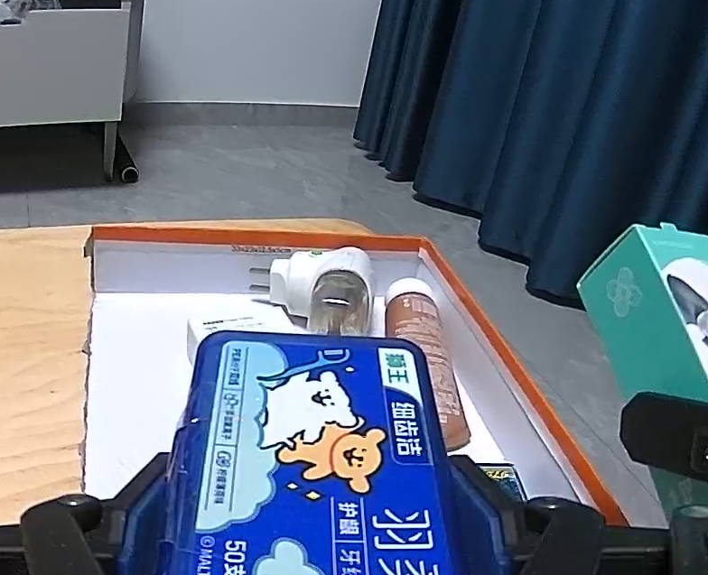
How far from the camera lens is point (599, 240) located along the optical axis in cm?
130.3

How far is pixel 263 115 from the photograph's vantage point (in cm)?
193.6

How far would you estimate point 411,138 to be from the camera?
1745 mm

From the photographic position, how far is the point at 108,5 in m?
1.264

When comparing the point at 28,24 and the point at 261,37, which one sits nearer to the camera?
the point at 28,24

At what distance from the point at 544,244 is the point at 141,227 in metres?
1.092

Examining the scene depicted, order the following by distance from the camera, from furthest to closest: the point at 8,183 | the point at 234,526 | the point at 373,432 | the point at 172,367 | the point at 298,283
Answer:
1. the point at 8,183
2. the point at 298,283
3. the point at 172,367
4. the point at 373,432
5. the point at 234,526

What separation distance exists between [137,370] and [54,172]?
1.275 meters

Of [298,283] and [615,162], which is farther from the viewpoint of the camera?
[615,162]

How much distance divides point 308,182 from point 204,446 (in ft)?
5.175

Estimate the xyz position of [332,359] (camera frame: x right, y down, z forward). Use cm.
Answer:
(-0.5, 1.8, 16.4)

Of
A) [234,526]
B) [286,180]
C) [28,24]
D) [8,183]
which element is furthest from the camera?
[286,180]

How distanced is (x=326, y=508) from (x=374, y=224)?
1.428m

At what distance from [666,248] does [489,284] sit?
124.7cm

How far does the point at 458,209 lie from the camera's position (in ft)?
5.635

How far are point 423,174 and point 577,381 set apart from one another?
726mm

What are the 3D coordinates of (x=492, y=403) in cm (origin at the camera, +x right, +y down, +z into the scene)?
(8.2, 6.7, 38.6)

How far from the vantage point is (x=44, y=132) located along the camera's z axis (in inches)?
64.54

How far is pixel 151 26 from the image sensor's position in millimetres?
1668

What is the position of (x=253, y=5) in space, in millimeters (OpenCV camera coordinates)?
(-270, -785, 1742)

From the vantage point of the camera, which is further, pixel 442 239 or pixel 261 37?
pixel 261 37

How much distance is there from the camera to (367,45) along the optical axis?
76.44 inches

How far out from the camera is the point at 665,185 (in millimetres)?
1165
